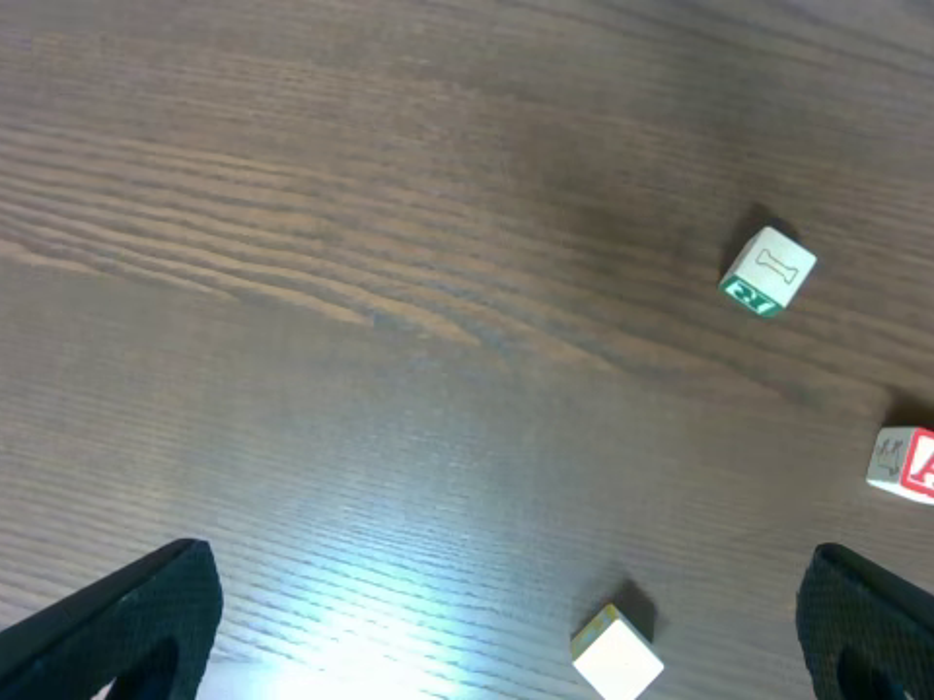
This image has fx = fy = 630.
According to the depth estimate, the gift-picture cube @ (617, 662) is 29 cm from the camera.
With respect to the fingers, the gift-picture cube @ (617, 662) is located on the right.
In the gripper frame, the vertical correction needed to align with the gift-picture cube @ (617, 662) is 18 cm down.
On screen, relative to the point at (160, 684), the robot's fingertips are higher.
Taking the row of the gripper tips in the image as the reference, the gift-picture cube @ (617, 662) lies below it.
